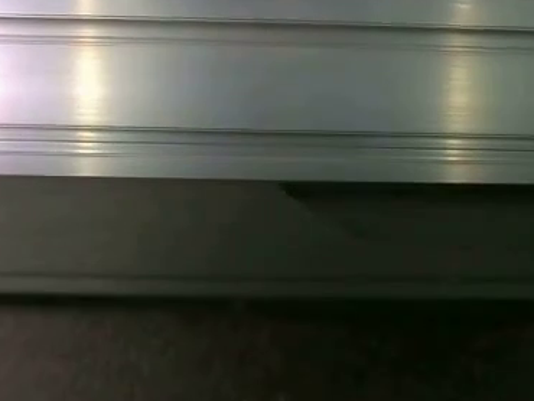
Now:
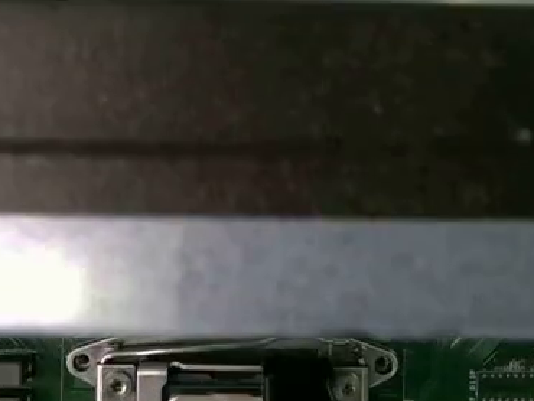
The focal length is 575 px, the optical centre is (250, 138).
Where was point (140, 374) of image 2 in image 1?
out of view
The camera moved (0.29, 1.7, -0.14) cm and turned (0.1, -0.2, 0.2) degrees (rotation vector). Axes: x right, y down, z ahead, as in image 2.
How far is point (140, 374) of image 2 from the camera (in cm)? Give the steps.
Match in image 1: out of view, so can't triangulate
Estimated depth ≈ 17.1 cm
